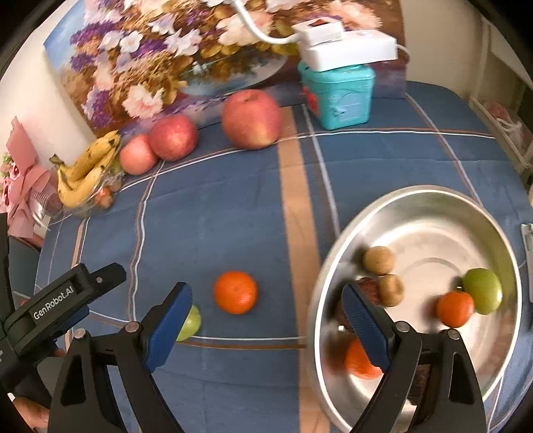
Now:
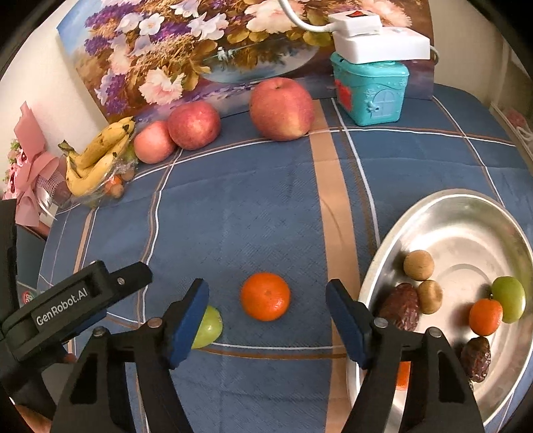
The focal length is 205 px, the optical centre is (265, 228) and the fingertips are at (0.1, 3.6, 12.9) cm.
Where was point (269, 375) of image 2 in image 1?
[244, 364]
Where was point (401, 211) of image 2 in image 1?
[359, 210]
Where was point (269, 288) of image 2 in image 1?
[238, 285]
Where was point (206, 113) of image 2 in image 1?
[184, 126]
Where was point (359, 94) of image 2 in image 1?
[324, 100]
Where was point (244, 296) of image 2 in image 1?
[216, 293]
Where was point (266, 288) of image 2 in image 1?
[235, 284]
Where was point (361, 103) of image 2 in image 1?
[326, 109]
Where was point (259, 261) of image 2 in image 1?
[231, 261]
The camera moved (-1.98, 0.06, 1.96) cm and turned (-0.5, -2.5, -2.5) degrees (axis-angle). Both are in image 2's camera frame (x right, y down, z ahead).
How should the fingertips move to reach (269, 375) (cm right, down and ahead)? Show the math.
Match in image 1: (244, 364)
Lens distortion: too large to triangulate
Depth ≈ 13.0 cm
Right of the camera ≈ 0.3 cm
Down from the camera ≈ 11.4 cm
From the fingertips = (right, down, depth) - fingertips = (0.3, 11.4, 13.0) - (0.1, 3.6, 12.9) = (0.2, 7.8, 0.1) cm
Is that point where the fingertips would close? no
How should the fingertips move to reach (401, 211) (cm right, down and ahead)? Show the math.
Match in image 1: (359, 210)
Lens distortion: too large to triangulate
Depth ≈ 14.8 cm
Right of the camera ≈ 11.7 cm
Down from the camera ≈ -1.5 cm
From the fingertips = (right, down, depth) - fingertips = (11.7, -1.5, 14.8) - (0.1, 3.6, 12.9) = (11.6, -5.1, 1.9) cm
Is that point where the fingertips would close? no
